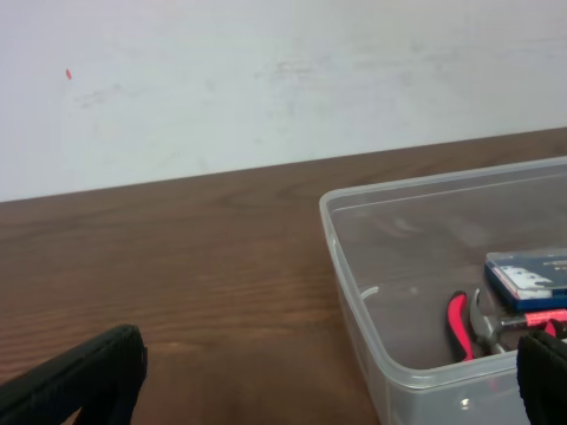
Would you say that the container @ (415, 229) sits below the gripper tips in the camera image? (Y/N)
N
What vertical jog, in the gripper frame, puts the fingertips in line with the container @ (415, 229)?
102 millimetres down
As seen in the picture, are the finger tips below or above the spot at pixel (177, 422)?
above
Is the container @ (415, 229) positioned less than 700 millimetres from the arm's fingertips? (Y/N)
Y
